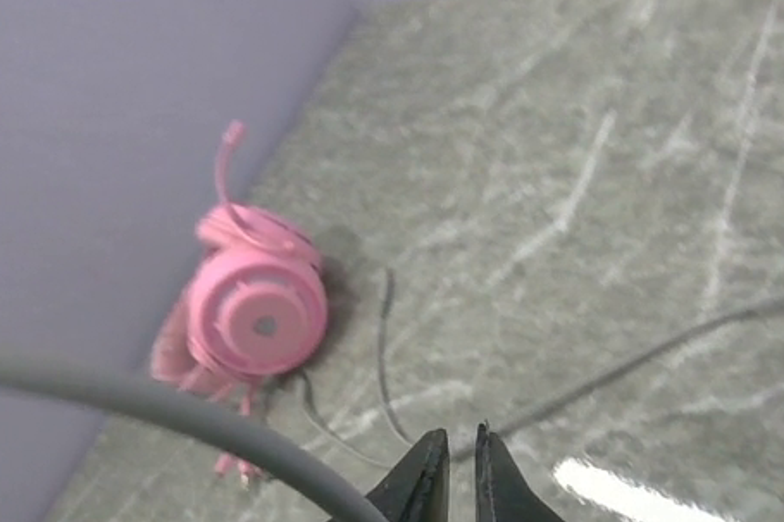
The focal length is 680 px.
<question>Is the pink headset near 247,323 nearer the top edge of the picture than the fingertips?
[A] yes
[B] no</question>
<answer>[A]</answer>
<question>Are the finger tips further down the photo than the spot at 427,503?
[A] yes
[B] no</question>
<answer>[B]</answer>
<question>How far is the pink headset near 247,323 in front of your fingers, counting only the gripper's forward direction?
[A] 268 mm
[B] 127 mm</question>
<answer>[A]</answer>
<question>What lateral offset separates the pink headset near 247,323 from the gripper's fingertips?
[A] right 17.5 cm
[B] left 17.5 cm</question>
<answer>[B]</answer>
